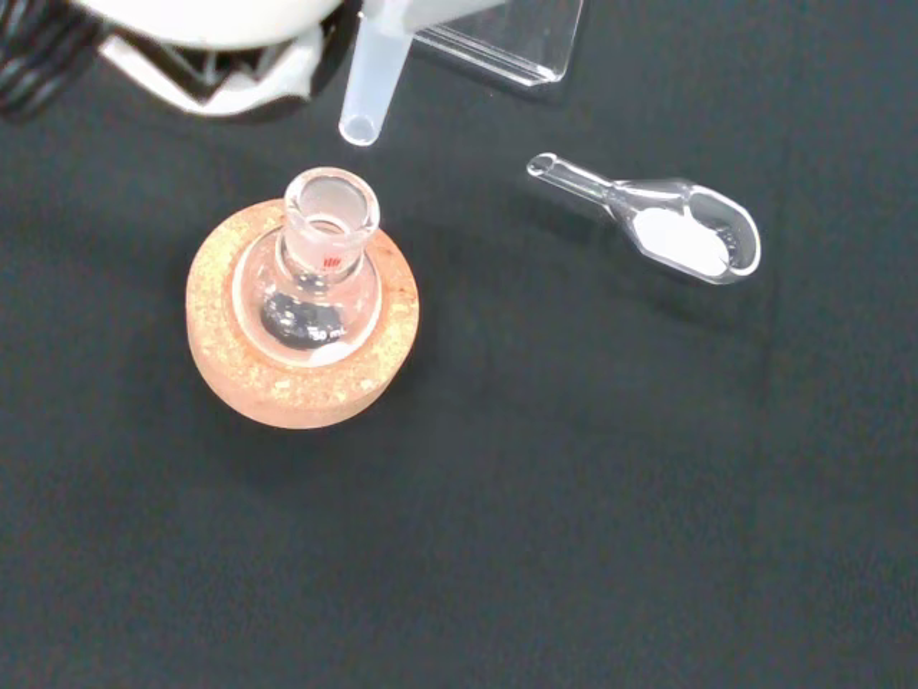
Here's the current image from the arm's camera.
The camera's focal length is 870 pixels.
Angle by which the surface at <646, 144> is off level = 0°
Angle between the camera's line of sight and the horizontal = 64°
